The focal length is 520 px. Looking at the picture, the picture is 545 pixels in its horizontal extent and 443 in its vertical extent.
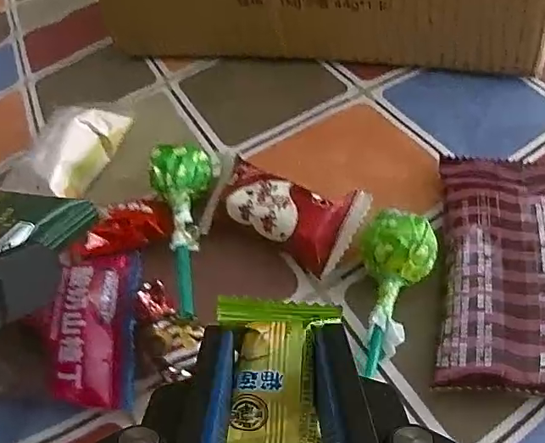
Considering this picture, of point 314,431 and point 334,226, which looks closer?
point 314,431

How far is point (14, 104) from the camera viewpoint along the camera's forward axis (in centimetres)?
28.2

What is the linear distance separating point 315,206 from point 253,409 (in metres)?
0.082

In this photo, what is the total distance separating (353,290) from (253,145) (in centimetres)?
8.4

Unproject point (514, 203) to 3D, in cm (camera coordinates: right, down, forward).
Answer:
(8.7, -0.6, 17.4)

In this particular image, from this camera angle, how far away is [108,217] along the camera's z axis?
0.616ft

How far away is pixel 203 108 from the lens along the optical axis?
24.9 centimetres

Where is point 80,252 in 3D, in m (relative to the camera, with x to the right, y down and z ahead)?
(-0.071, 0.012, 0.185)

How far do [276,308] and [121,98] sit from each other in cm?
18.5

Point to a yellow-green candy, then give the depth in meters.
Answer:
[272, 392], 0.110 meters

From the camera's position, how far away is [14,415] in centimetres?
15.9

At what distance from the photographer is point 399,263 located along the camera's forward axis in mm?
156

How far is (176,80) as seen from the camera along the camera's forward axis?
268mm

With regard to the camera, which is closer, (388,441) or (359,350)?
(388,441)

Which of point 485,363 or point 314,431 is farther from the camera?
point 485,363

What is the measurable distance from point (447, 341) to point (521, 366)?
0.081ft

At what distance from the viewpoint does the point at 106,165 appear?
230 mm

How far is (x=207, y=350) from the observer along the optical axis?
101 millimetres
